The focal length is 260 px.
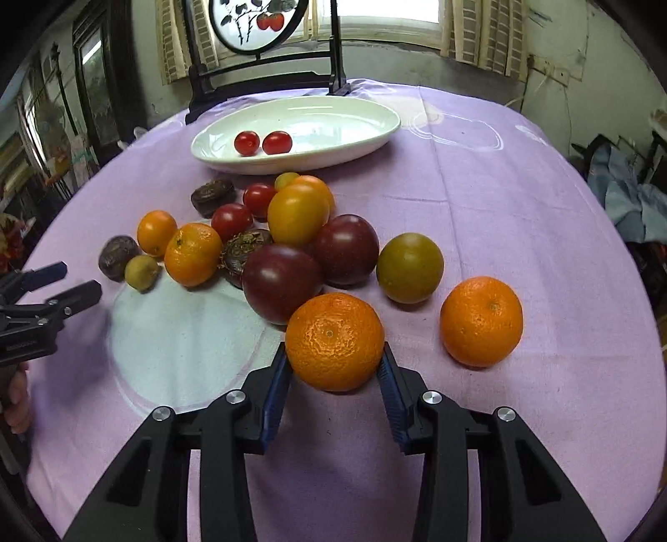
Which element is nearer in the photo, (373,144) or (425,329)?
(425,329)

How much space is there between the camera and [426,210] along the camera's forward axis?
19.6 centimetres

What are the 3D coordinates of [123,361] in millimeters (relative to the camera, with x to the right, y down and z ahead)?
(-144, 53, 124)

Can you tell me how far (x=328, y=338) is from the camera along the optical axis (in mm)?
100

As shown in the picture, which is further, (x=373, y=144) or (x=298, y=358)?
(x=373, y=144)

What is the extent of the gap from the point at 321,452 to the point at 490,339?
3.63 inches

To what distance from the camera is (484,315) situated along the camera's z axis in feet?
0.332

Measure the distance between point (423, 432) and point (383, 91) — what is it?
567 mm

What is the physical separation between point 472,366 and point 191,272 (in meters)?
0.172

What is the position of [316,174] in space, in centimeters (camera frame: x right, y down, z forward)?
(-1.8, -10.5, 23.2)

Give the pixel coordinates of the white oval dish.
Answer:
(354, 139)

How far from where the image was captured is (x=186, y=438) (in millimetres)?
61

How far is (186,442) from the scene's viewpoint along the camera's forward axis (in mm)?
61

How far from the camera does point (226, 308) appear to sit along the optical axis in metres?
0.149

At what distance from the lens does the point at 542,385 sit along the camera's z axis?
0.334ft

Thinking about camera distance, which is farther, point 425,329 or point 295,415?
point 425,329

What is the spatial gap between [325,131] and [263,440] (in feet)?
1.090

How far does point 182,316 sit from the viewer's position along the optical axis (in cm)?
14.6
